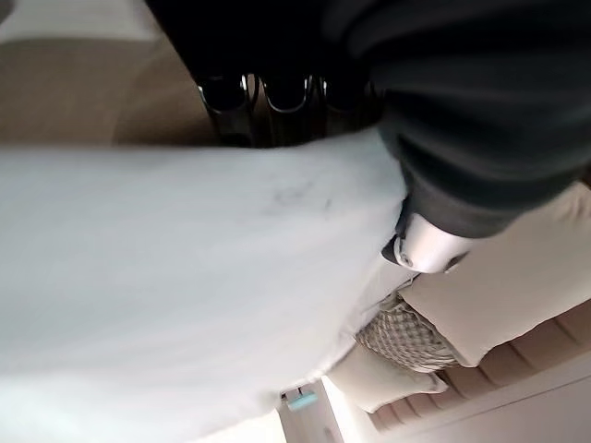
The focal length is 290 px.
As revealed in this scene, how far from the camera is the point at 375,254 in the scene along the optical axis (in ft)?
0.454

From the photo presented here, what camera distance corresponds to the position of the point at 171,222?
9.7 centimetres

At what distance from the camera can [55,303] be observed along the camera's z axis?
0.107 metres

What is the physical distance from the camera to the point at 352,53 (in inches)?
2.69

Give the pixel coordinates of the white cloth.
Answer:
[186,259]

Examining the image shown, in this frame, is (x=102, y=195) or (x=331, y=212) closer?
(x=102, y=195)

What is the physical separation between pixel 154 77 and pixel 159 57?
16 millimetres

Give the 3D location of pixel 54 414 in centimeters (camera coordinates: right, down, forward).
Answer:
(-14.1, 10.1, 16.4)

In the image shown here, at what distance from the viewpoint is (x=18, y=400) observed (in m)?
0.145

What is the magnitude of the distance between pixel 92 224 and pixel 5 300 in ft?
0.134

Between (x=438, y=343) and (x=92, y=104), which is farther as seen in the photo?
(x=438, y=343)

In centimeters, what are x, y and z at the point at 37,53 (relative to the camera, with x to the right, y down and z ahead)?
(-11.1, -7.8, 11.9)

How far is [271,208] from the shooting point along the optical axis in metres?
0.101

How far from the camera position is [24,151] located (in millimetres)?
77

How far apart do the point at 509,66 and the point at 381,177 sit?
0.045 m

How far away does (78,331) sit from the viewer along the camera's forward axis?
4.57 inches

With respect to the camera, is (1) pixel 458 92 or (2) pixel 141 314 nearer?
(1) pixel 458 92

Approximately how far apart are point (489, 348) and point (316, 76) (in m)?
1.004
